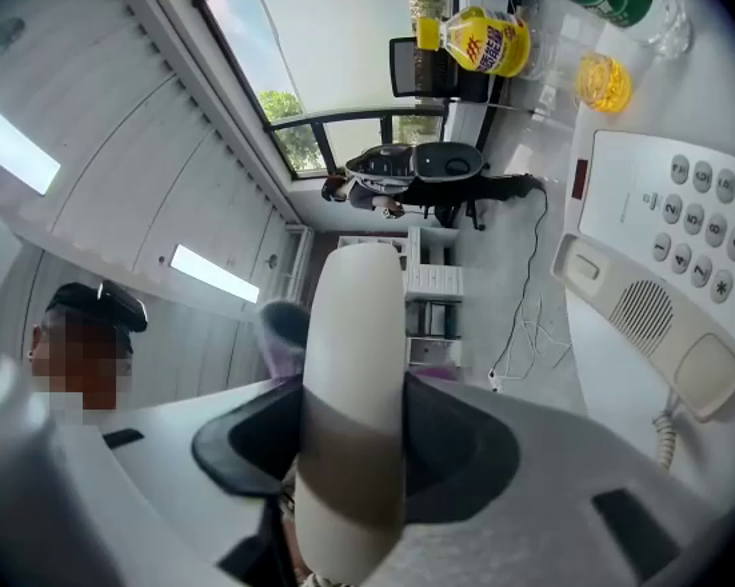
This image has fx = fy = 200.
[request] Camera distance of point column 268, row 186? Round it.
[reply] The photo places point column 268, row 186 at a depth of 2.5 meters.
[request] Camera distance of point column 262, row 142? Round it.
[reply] The photo places point column 262, row 142 at a depth of 1.9 meters.
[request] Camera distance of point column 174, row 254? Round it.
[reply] The photo places point column 174, row 254 at a depth of 1.1 meters.
